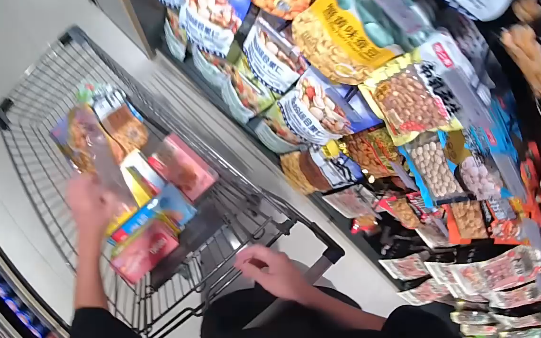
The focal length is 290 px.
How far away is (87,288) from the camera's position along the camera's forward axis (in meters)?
0.404

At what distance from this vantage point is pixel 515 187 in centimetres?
33.6

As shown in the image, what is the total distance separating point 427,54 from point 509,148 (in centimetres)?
22.5

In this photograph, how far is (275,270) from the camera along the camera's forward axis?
46.0cm

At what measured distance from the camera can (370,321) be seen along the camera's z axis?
16.48 inches

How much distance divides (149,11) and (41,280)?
159.5cm

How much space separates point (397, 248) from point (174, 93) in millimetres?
1284

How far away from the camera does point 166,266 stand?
0.702 meters

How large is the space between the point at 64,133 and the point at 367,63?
89.6cm

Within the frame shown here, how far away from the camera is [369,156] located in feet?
2.641

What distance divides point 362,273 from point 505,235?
5.418 ft

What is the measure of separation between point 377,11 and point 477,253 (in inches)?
24.78

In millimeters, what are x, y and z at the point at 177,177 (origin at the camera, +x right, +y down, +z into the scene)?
(-290, 28, 879)

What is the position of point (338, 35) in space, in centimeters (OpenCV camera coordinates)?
(11.8, -22.1, 44.3)

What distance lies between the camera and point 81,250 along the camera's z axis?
41.3cm

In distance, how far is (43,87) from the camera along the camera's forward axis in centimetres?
64.7

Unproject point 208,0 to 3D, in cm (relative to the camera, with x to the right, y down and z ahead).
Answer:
(-15.8, -44.4, 66.7)

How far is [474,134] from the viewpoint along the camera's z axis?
0.416 m
